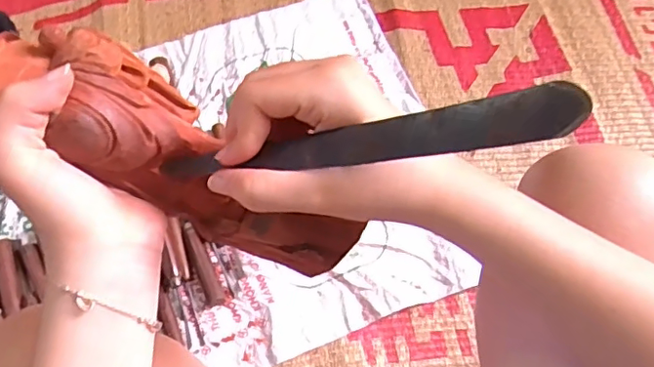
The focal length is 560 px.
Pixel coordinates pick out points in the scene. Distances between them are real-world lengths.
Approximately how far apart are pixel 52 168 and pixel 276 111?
103 millimetres

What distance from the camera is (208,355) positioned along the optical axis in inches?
25.41

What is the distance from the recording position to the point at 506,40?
31.43 inches

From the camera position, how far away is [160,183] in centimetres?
29.3

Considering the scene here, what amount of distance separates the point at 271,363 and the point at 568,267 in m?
0.451

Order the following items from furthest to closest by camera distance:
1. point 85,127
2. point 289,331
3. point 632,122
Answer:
point 632,122 > point 289,331 > point 85,127

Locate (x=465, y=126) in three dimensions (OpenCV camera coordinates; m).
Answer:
(0.056, -0.023, 0.228)

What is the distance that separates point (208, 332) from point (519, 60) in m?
0.559

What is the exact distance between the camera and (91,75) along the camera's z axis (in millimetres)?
262

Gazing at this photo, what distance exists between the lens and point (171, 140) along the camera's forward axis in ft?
0.923

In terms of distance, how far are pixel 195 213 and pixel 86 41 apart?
102 mm

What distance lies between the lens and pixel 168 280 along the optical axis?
0.661 meters

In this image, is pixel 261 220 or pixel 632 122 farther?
pixel 632 122

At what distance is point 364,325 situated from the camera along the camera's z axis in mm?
654

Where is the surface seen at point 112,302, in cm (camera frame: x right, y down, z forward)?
(-10.1, 5.6, 26.5)

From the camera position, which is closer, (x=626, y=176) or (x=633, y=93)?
(x=626, y=176)

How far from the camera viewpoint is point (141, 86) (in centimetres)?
29.4

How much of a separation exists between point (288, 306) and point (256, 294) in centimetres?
4.2

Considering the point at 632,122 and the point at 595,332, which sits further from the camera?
the point at 632,122

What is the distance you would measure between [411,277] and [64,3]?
0.645 m

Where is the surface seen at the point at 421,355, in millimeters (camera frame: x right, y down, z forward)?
(109, 199, 647)

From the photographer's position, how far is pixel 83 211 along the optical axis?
9.90 inches

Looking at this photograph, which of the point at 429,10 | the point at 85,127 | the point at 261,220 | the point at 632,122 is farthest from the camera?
the point at 429,10
